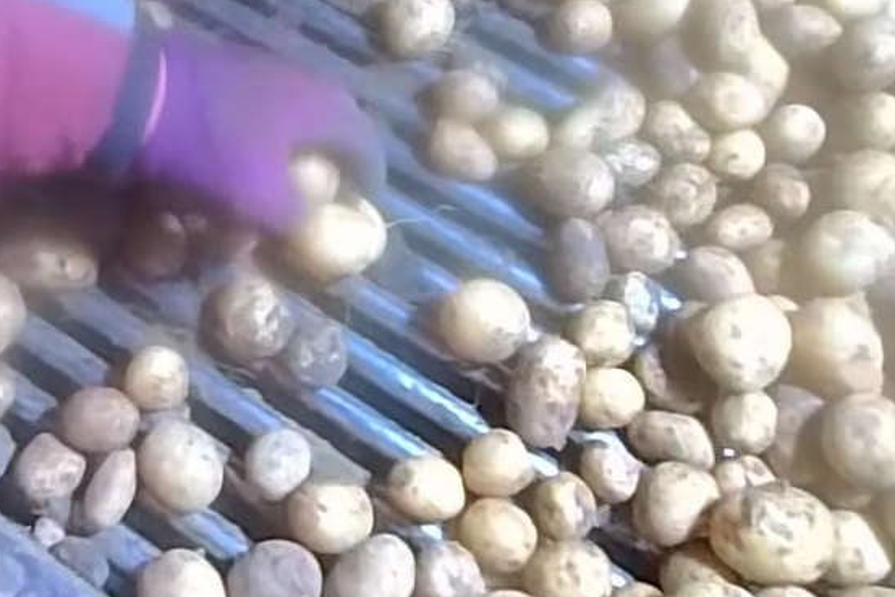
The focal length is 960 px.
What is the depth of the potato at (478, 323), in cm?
53.0
